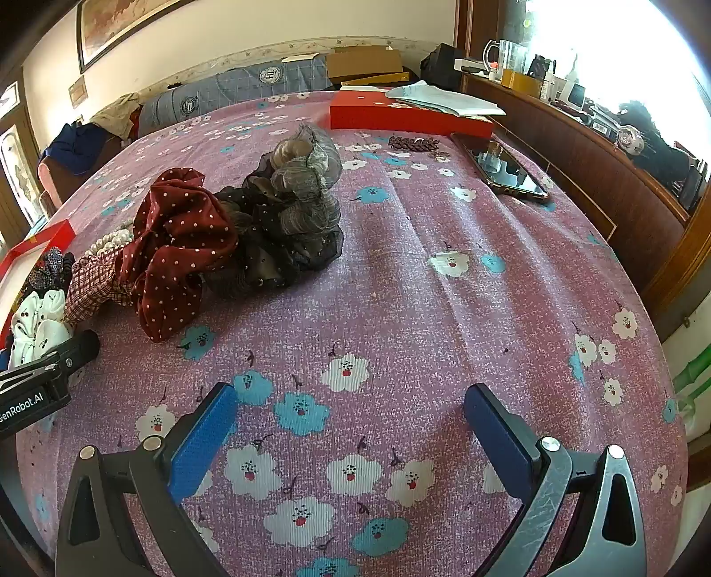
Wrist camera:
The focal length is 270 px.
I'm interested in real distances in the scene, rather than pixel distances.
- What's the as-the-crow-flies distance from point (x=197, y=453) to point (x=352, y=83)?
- They're about 1340 millimeters apart.
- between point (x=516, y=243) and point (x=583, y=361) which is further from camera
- Point (x=516, y=243) is the more distant one.
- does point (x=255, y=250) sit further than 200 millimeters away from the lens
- No.
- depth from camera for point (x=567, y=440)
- It's roughly 90 millimeters from the lens.
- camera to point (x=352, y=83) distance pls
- Approximately 915 millimeters.
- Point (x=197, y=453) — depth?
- Depth: 68 millimeters.
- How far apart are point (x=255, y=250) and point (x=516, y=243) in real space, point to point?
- Approximately 175 millimeters.
